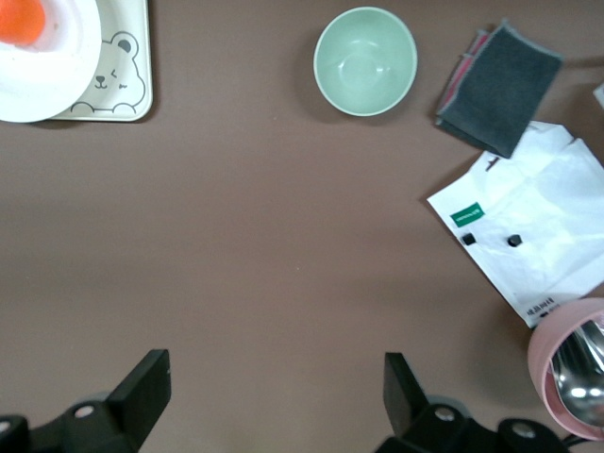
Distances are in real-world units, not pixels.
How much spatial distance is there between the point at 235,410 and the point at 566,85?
26.78 inches

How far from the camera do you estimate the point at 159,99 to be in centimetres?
48.6

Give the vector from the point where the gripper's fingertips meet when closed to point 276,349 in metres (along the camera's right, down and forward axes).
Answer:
(-0.033, 0.130, 0.404)

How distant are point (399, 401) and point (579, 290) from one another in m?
0.561

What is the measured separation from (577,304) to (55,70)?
771 mm

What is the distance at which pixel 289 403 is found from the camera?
0.589m

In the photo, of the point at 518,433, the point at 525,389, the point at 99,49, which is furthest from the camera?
the point at 525,389

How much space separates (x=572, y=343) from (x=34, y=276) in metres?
0.782

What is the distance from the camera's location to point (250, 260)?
53.6 cm

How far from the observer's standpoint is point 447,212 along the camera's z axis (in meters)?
0.512

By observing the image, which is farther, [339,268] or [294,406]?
[294,406]

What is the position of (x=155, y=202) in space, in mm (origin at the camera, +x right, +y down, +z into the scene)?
(-212, -36, 517)

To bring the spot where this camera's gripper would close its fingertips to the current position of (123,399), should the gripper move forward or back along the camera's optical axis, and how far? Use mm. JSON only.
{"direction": "back", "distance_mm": 51}

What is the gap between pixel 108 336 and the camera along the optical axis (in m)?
0.561

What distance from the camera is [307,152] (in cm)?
50.1

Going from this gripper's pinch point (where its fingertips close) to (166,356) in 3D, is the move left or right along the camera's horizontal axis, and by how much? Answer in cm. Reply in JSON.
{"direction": "left", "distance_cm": 4.7}

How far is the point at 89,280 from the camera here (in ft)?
1.774

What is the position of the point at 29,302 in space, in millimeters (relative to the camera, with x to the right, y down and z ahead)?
(-415, 113, 547)

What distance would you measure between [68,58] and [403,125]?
0.451m

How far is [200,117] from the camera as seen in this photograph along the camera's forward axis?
491 millimetres

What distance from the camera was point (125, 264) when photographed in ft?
1.759

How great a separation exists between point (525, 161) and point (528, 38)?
6.25 inches

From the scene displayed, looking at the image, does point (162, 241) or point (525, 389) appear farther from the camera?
point (525, 389)

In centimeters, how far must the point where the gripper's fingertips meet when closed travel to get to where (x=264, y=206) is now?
36.8

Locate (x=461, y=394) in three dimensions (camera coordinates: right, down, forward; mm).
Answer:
(254, 270, 585)

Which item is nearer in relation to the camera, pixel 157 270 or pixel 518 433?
pixel 518 433

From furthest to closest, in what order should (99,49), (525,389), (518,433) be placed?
(525,389)
(99,49)
(518,433)
